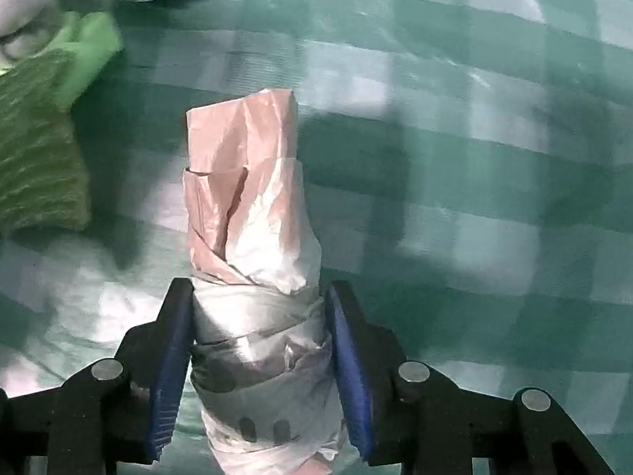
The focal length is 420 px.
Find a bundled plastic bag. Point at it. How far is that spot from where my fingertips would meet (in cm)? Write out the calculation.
Where the fingertips would meet: pixel (264, 302), depth ≈ 12.9 cm
Bundled plastic bag: pixel (264, 374), depth ≈ 9.1 cm
Ahead = object depth − fingertip depth = 9.1 − 12.9 = -3.8 cm
Right of the fingertips ≈ 0.0 cm
Down from the fingertips ≈ 0.7 cm
Distance = √(ahead² + right² + down²) = √((-3.8)² + 0.0² + 0.7²) = 3.9 cm
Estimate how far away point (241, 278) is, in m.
0.103
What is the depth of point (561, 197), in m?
0.137
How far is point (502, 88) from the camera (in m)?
0.148
